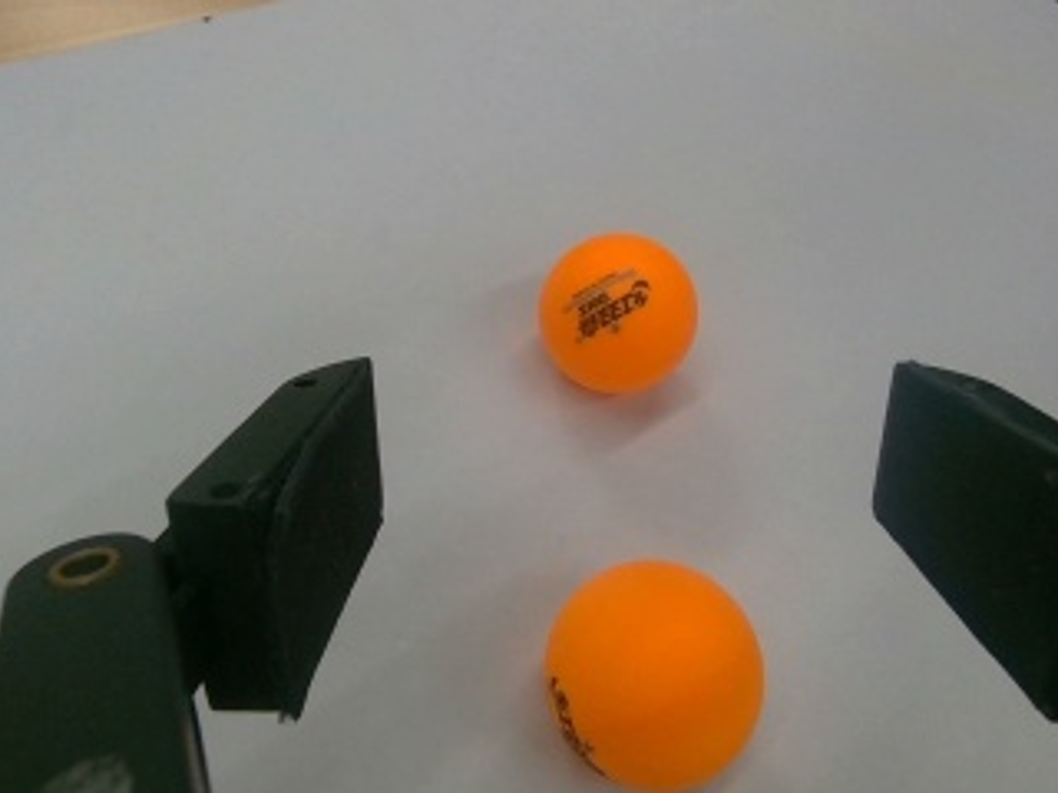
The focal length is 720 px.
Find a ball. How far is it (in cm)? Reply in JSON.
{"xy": [656, 665], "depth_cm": 12.0}
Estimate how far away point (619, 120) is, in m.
0.27
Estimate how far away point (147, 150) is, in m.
0.22
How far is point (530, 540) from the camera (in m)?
0.17
